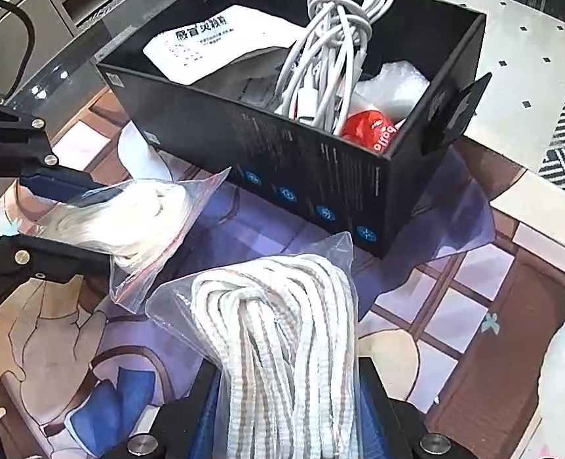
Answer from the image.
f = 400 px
Query: Give the depth of point (282, 366) relative to the camera. I need it in cm. Roughly is fine. Spell it out.
Result: nine centimetres
Query: Roughly how far is point (408, 412) from point (46, 283) in the actual scene, in cm? Roughly is fine. Spell it out.
Result: twenty-two centimetres
Query: From where this photo was taken, how far away is point (46, 283), in cm? Roughly is fine. Spell it out.
Result: twenty-one centimetres
Query: Looking at this photo, what's the depth of point (250, 219), in cm? Roughly is fine. Spell it out.
Result: twenty-one centimetres
Query: What's the depth of point (408, 412) in this frame, in cm? Roughly is fine. Spell it out.
Result: eight centimetres
